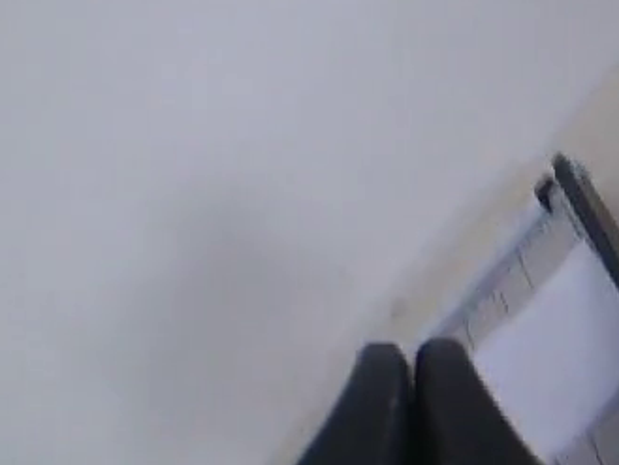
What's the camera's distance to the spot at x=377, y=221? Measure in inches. 28.2 in, roughly.
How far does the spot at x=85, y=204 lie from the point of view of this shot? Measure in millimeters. 716 mm or so.
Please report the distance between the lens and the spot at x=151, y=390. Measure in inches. Approximately 31.3 in.
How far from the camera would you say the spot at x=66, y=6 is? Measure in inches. Around 25.4 in.
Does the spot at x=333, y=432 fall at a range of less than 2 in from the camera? nope
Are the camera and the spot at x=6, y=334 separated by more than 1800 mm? nope
